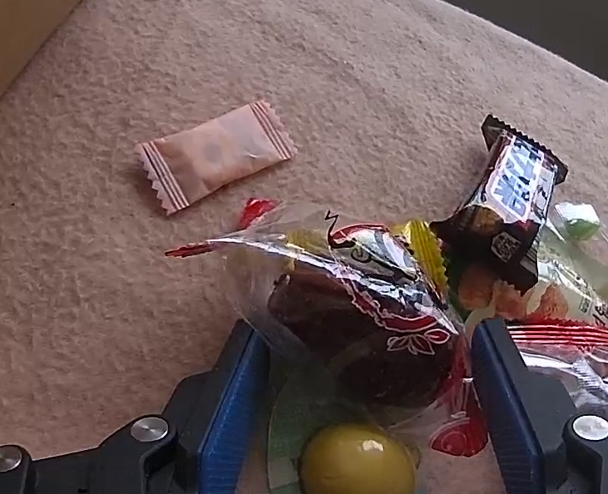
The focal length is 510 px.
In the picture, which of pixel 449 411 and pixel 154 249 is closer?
pixel 449 411

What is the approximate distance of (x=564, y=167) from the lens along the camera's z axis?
0.625 ft

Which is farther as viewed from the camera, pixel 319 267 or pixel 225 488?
pixel 319 267

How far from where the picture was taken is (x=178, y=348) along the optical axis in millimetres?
120

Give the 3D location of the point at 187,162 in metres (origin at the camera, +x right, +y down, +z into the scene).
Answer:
(-0.033, -0.023, 0.140)

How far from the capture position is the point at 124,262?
12.4 cm

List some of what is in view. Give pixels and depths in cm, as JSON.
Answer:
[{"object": "crinkly date pack", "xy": [373, 335], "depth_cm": 10.6}]

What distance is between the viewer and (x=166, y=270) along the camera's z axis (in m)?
0.127

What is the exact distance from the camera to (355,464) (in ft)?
0.345

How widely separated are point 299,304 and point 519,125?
0.164m

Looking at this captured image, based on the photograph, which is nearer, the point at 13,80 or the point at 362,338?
the point at 362,338

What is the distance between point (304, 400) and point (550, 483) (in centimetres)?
6.8

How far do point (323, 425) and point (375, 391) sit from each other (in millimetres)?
19

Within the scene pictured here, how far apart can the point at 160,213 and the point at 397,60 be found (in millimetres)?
126

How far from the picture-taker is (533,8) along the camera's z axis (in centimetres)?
67.9

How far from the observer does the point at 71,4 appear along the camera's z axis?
145 mm

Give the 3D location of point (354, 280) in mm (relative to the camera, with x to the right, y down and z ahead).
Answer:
(11, 7, 107)

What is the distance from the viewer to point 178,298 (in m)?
0.126
